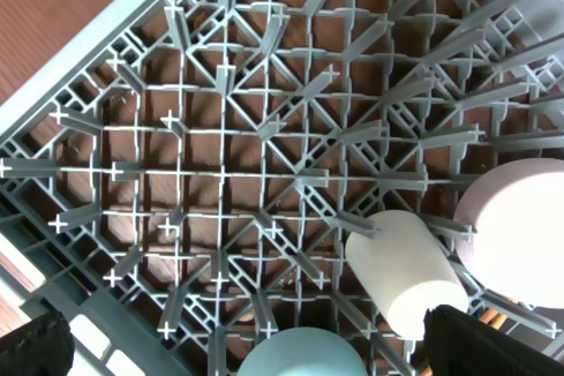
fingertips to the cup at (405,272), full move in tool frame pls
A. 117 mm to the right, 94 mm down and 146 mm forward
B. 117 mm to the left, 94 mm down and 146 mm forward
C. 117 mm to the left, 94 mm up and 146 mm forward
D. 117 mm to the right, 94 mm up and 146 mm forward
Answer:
A. 117 mm to the right, 94 mm down and 146 mm forward
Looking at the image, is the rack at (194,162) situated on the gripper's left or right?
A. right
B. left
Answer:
B. left
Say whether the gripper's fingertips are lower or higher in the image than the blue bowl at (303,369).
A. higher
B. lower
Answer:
A. higher
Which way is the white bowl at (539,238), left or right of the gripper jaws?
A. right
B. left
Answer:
A. right
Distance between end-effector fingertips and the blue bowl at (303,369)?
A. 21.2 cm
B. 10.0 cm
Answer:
A. 21.2 cm
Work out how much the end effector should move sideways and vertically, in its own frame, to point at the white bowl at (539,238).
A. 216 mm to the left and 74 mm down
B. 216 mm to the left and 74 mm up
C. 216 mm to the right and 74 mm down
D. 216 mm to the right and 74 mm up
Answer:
C. 216 mm to the right and 74 mm down
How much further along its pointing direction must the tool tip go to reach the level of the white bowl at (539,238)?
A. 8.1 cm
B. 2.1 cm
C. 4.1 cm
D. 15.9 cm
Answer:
D. 15.9 cm
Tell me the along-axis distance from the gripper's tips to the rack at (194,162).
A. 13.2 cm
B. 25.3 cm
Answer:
B. 25.3 cm
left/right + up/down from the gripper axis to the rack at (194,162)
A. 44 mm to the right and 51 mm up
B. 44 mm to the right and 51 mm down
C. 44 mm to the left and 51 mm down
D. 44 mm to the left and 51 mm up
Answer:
C. 44 mm to the left and 51 mm down
